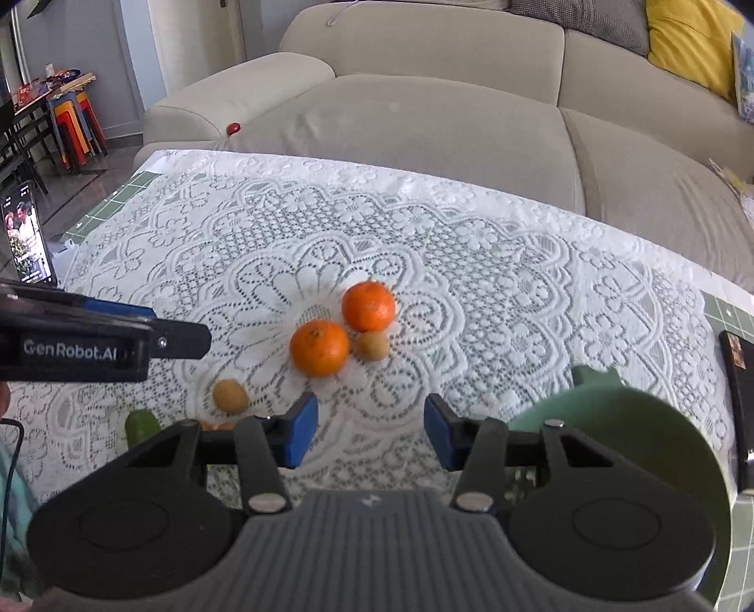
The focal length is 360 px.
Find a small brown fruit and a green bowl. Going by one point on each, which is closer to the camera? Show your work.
Small brown fruit: pixel (372, 345), depth ~ 27.0 cm
Green bowl: pixel (635, 423), depth ~ 17.0 cm
Depths: 17.0 < 27.0
Answer: green bowl
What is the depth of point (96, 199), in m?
1.42
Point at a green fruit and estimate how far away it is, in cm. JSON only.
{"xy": [142, 423], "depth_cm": 21.1}
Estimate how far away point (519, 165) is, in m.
0.52
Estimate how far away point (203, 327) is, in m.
0.17
